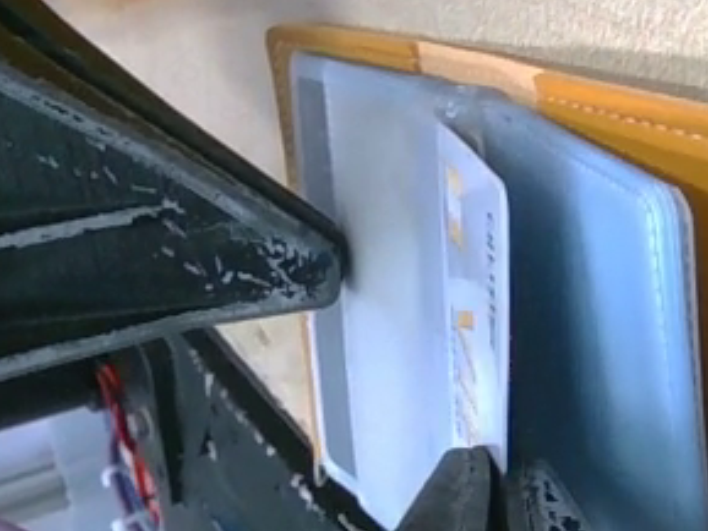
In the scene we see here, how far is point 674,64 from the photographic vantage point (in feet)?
0.417

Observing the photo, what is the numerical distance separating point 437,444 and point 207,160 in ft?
0.212

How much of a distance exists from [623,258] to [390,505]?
110 mm

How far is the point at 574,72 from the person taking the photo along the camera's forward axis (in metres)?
0.146

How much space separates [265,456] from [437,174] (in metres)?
0.182

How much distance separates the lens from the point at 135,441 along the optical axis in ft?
1.538

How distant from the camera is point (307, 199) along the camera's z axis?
21.9 centimetres

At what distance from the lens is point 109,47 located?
38.9 cm

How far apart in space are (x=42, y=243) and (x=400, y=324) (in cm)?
6.4

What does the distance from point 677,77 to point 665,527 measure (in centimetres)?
5.5

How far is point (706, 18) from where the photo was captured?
0.120 meters

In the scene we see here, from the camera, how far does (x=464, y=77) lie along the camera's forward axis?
0.164 meters

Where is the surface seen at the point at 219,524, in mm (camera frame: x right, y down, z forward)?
(-47, 95, 396)

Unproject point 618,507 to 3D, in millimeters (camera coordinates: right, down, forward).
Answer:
(34, 31, 131)

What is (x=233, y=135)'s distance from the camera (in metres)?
0.289

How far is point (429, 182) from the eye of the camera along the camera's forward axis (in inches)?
6.64

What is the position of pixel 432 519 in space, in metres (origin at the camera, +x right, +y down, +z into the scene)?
(0.008, 0.026, 0.109)

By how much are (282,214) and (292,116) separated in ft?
0.105
